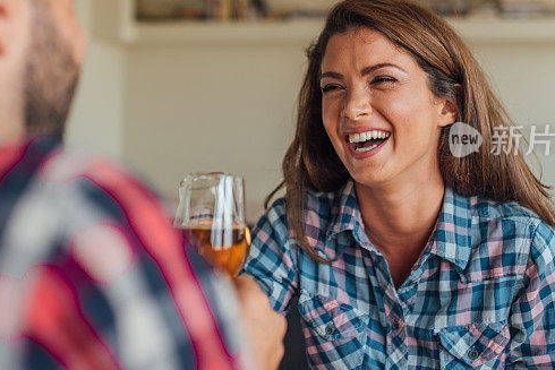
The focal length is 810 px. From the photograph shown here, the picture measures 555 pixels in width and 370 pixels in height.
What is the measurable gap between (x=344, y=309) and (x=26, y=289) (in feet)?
3.87

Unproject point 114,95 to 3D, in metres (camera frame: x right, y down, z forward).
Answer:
(-1.17, -0.65, 5.82)

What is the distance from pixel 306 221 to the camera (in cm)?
166

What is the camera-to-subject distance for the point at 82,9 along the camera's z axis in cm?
541

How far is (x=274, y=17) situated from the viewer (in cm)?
531

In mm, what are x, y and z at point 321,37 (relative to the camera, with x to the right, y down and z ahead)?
(91, -308, 1696)

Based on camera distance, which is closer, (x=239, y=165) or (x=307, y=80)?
(x=307, y=80)

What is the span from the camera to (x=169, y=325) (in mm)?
422

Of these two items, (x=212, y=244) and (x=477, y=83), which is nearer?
(x=212, y=244)

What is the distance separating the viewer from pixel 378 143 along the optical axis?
1562 millimetres

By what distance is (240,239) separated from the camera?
3.47 ft

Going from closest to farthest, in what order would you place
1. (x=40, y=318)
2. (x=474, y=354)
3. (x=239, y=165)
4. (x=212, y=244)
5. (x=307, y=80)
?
(x=40, y=318) < (x=212, y=244) < (x=474, y=354) < (x=307, y=80) < (x=239, y=165)

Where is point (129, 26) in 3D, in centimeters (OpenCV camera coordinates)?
(-101, -109, 550)

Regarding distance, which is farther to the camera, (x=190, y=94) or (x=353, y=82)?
(x=190, y=94)

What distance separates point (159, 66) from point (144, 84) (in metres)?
0.18

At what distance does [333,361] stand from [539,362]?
14.2 inches

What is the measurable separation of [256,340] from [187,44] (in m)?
5.02

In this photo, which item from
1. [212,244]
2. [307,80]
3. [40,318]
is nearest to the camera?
[40,318]

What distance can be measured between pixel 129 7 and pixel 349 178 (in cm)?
409

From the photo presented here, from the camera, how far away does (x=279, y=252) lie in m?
1.61

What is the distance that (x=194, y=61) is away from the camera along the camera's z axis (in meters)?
5.66

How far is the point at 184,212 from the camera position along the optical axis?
1058 millimetres

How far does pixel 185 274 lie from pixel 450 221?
1.13 m
